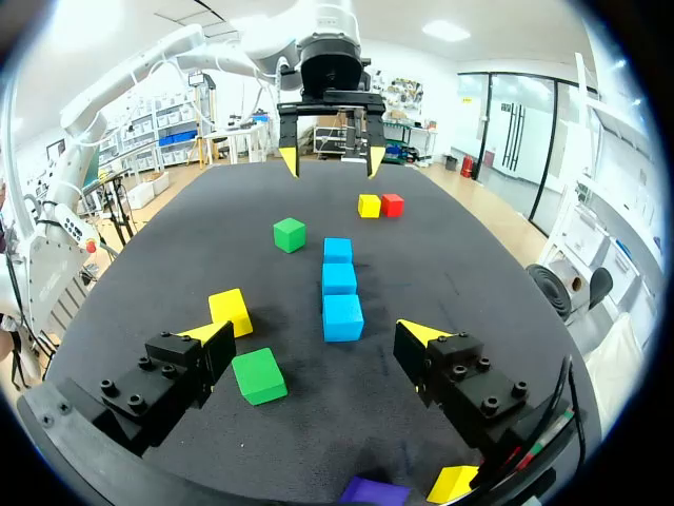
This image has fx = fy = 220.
1. What's the camera depth reading for point 397,409?
A) 0.027 m
B) 0.126 m
C) 0.058 m
D) 0.012 m
B
2. What's the camera depth reading for point 340,179?
A) 0.820 m
B) 0.519 m
B
3. What's the camera depth reading for point 408,78?
A) 7.266 m
B) 1.544 m
C) 15.762 m
D) 3.349 m
D
4. What's the camera depth reading for point 447,322?
A) 0.194 m
B) 0.298 m
A
5. What's the camera depth reading for point 435,113?
A) 3.715 m
B) 9.539 m
C) 5.953 m
A
6. What's the camera depth reading for point 498,273?
A) 0.146 m
B) 0.253 m
C) 0.084 m
D) 0.439 m
B
